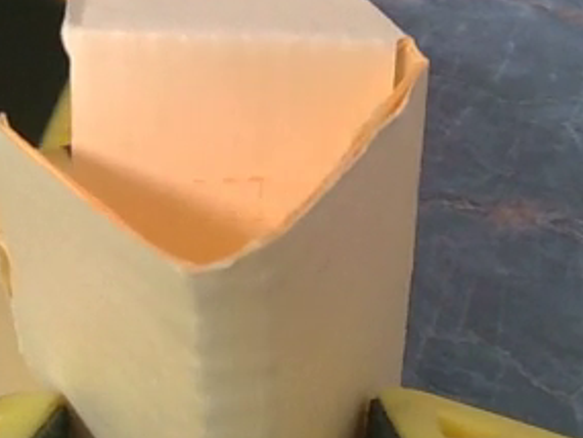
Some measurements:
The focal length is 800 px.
Let me know how far beyond the surface at (103, 287) the surface at (444, 305) sits along the viewing direction.
1: 27.4cm
2: 17.1cm
2
Give the depth of the box at (228, 338) relative to the camera.
1: 12.3cm
2: 6.5cm
2
Let me know the depth of the surface at (107, 52).
1: 7.8cm
2: 15.9cm
3: 5.5cm
4: 11.2cm
1
How far back from the lens is the surface at (203, 146)?
1: 8.4cm
2: 14.6cm
1
